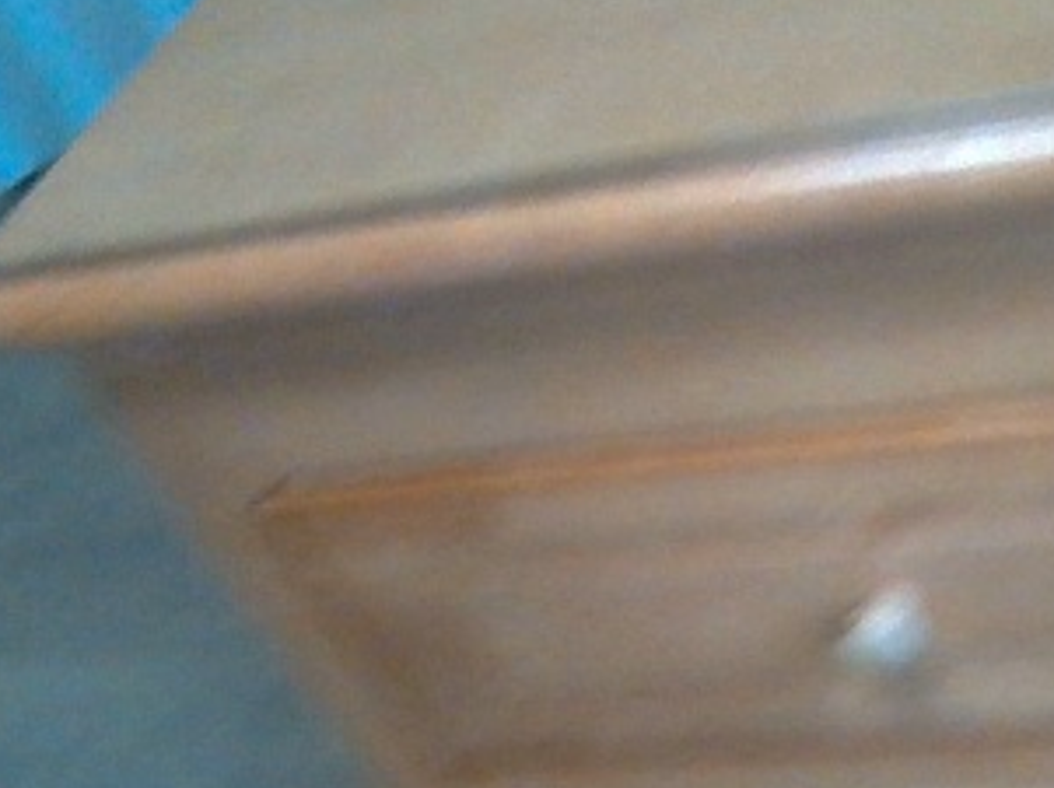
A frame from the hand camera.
The round drawer knob at (887, 635) measures 3.0 cm across.
The distance between the lens and the round drawer knob at (887, 635) is 44.2 cm.
